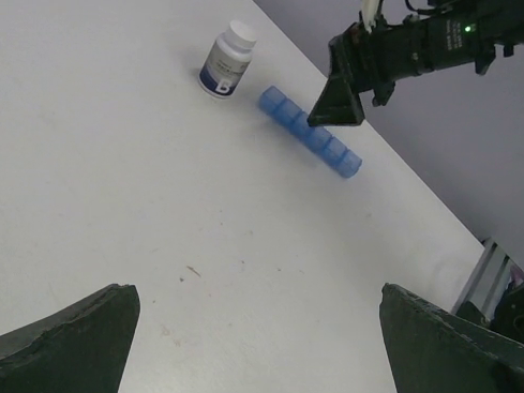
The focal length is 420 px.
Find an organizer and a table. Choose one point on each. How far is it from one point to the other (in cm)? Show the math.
Organizer: pixel (311, 134), depth ≈ 58.8 cm
Table: pixel (260, 302), depth ≈ 41.3 cm
Offset across the image ≈ 22.2 cm
Depth offset = 58.8 - 41.3 = 17.5 cm
Total distance = √(offset across the image² + depth offset²) = √(22.2² + 17.5²) = 28.3 cm
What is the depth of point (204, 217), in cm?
43.5
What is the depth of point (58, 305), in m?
0.318
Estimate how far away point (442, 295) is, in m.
0.566
